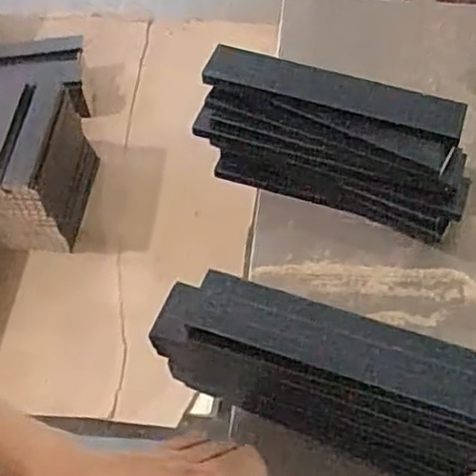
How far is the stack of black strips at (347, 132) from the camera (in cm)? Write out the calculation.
Endpoints: (196, 115), (469, 183)
True size: about 31.9 cm
Size in pixels = sqrt((469 - 196)^2 + (183 - 115)^2) = 281 px
Focal length: about 650 px
Depth = focal length * true size / size in pixels = 650 * 31.9 / 281 = 73.8 cm
